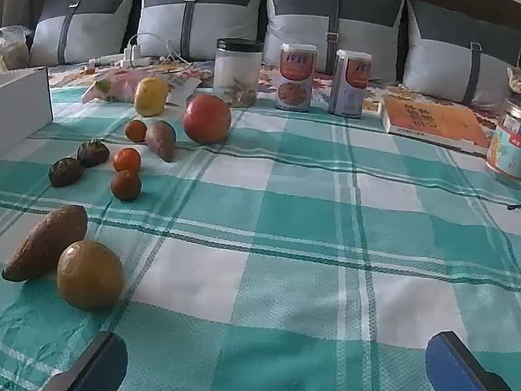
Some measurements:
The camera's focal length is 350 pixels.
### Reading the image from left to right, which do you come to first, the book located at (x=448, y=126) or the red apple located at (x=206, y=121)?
the red apple

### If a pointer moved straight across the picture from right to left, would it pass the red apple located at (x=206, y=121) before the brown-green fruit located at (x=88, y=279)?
yes

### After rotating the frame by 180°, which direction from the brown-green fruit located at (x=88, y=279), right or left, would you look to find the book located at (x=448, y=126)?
left

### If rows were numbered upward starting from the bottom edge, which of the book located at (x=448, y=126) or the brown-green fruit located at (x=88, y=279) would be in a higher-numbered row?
the book

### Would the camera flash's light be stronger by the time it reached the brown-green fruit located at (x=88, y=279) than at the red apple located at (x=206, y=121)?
yes

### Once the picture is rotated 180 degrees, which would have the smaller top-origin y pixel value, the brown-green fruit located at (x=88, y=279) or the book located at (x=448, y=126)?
the brown-green fruit

